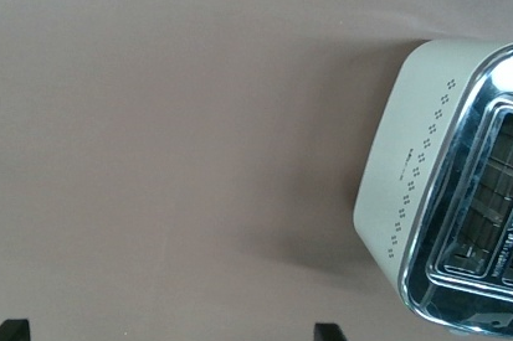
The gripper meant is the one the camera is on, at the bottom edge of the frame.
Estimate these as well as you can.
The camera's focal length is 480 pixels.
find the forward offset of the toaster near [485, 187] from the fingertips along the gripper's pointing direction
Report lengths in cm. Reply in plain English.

Along the gripper's pointing direction, the toaster near [485, 187] lies ahead of the fingertips by 24.5 cm.

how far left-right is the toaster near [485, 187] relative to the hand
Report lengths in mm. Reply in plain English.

To be in line with the toaster near [485, 187], the fingertips should slide 250 mm right.

